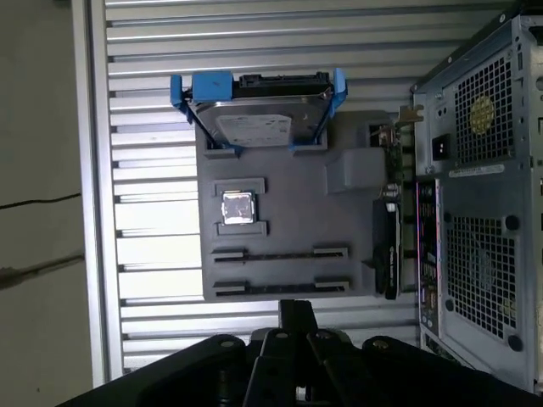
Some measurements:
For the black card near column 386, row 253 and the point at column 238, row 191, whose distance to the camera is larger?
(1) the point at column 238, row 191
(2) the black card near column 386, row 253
(1)
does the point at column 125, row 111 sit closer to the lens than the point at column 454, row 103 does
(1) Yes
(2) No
(2)
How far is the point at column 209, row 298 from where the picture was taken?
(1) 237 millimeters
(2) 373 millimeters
(2)
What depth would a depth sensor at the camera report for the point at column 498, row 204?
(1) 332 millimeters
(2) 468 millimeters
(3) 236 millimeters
(3)
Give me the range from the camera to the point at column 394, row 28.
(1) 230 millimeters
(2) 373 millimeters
(2)
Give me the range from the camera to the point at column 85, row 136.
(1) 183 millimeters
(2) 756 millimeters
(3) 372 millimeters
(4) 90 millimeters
(3)
